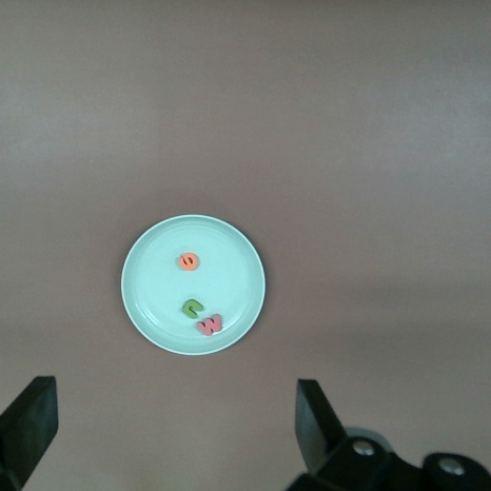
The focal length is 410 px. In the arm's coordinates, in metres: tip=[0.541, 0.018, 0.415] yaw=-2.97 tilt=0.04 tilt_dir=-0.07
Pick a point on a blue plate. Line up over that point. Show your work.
Blue plate: at (227, 282)
Going straight down, the gripper lands at: (208, 251)
Offset right in the picture ≈ 0.026 m
Offset up in the picture ≈ -0.046 m
Picture right, in the arm's axes = (cos(yaw), sin(yaw)) = (cos(-2.97), sin(-2.97)) = (-0.985, -0.171)
Picture up, in the arm's axes = (-sin(yaw), cos(yaw)) = (0.171, -0.985)
Move = offset right * picture right + offset up * picture up = 0.026 * (-0.985, -0.171) + (-0.046) * (0.171, -0.985) = (-0.033, 0.041) m
New position = tip + move = (0.541, 0.018) + (-0.033, 0.041) = (0.508, 0.059) m
Distance to move = sqrt((-0.033)^2 + 0.041^2) = 0.053 m
Lined up before the move (within 0.02 m)? 0.053 >= 0.02, so no
